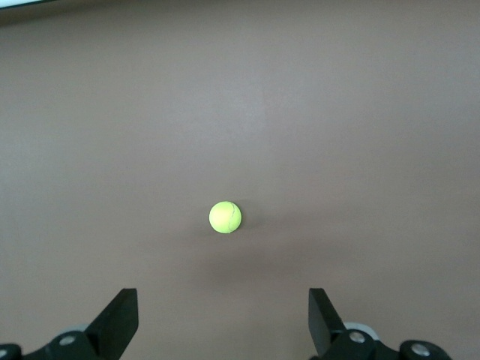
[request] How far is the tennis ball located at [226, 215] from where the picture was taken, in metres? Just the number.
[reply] 0.581
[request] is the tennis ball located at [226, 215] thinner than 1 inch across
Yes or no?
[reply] no
